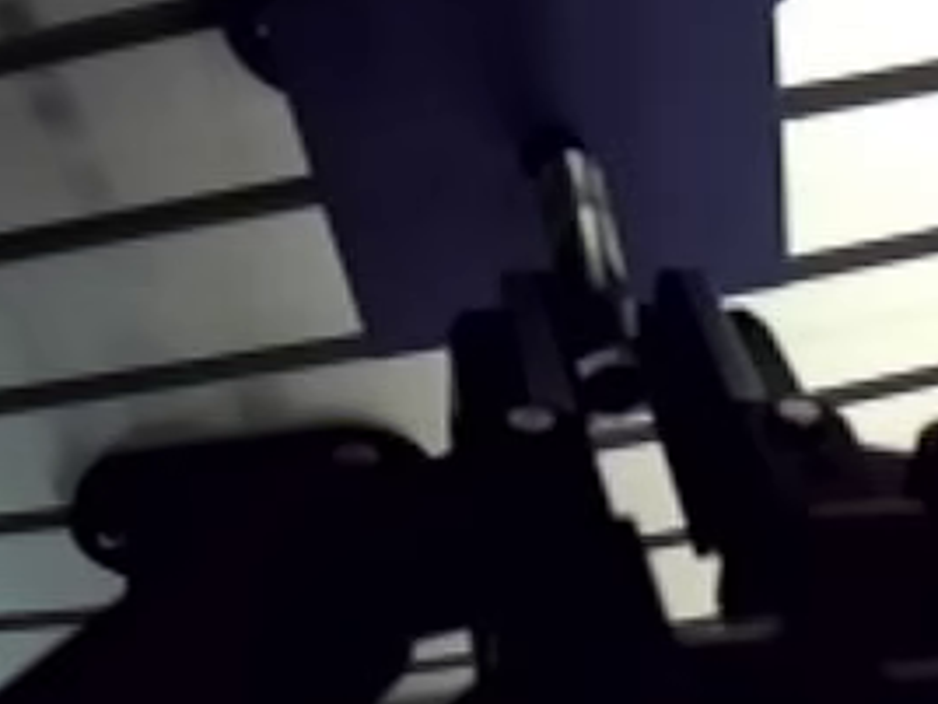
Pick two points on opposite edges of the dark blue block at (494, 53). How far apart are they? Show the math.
True size ≈ 7.5 cm
Edges: (282, 92), (782, 2)
Size in pixels = √((782 − 282)² + (92 − 2)²) = 508 px
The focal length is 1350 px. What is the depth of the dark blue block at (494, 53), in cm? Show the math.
Depth = focal length × true size ÷ size in pixels = 1350 × 7.5 ÷ 508 = 19.9 cm
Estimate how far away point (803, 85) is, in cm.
28.9
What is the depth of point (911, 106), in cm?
28.6
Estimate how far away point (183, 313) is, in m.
0.325
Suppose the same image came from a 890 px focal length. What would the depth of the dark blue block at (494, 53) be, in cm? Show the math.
Depth = focal length × true size ÷ size in pixels = 890 × 7.5 ÷ 508 = 13.1 cm
